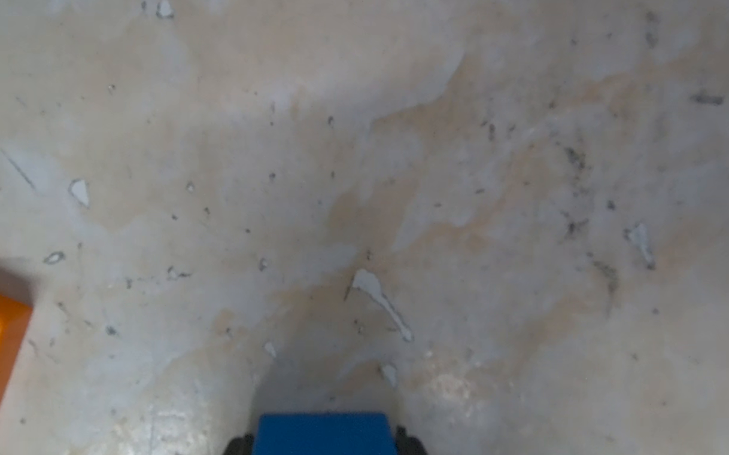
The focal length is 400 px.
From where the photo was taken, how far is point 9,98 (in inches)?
3.17

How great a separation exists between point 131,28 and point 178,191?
0.114 feet

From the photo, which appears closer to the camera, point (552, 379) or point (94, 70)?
point (94, 70)

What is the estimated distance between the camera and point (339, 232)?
0.312 ft

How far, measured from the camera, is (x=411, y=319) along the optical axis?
10.0cm

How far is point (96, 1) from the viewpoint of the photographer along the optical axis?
0.08 m

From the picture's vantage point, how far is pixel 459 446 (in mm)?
105

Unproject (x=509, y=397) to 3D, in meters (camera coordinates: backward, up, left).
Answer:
(-0.105, -0.039, -0.035)

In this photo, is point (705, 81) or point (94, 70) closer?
point (94, 70)

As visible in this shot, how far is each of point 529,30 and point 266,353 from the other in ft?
0.30

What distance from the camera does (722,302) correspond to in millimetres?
112

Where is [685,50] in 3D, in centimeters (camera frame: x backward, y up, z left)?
(-10.4, 3.8, -7.2)

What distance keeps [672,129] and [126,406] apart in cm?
14.3

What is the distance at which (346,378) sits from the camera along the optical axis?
99 mm

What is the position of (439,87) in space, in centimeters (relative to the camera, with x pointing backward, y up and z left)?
(-9.6, 3.0, -1.6)

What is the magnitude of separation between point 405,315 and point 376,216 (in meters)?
0.02

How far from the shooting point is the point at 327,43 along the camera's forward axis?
0.09 meters

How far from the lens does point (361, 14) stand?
9.1cm

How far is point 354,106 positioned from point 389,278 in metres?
0.04

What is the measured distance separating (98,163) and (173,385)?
52 mm

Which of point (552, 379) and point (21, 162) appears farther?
point (552, 379)
